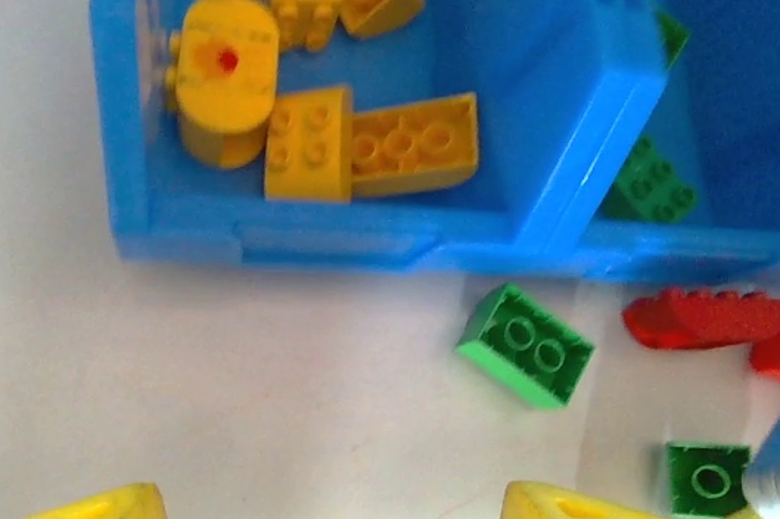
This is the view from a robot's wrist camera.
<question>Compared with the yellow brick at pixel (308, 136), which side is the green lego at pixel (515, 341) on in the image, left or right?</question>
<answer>right</answer>
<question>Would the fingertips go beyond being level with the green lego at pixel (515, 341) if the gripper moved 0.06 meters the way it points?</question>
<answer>Nope.</answer>
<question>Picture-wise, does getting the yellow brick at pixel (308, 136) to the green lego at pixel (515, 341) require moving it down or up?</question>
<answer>down</answer>
